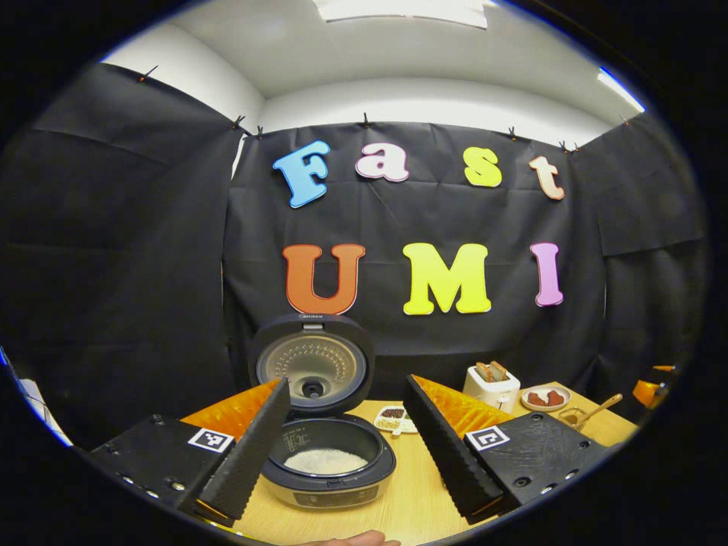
1. Tell me the distance between the camera and the surface at <540, 233>. [inches] Answer in a sentence.
The depth of the surface at <540, 233> is 33.8 inches.
2. how far is it the surface at <540, 233> to the surface at <507, 428>
[inches] Answer in a sentence.
The segment joining the surface at <540, 233> and the surface at <507, 428> has a length of 43.9 inches.
3. Which of the two, the surface at <517, 315> or the surface at <348, 203>, is further from the camera? Answer in a sentence.
In terms of distance to the camera, between the surface at <517, 315> and the surface at <348, 203> the larger belongs to the surface at <348, 203>.
4. What's the camera depth reading for the surface at <507, 428> (inches)? Answer in a sentence.
The camera is separated from the surface at <507, 428> by 2.5 inches.
5. What's the distance to the surface at <183, 138> from the camera position (inches)? Answer in a sentence.
The distance from the camera to the surface at <183, 138> is 25.9 inches.
6. Compute the norm of the vector from the surface at <348, 203> to the surface at <517, 315>. [inches] Answer in a sentence.
Going straight from the surface at <348, 203> to the surface at <517, 315> covers 33.9 inches.
7. In three-dimensional space, how far apart are the surface at <183, 138> and the surface at <418, 131> (inches)? Answer in a sentence.
The surface at <418, 131> lies at a distance from the surface at <183, 138> of about 44.3 inches.
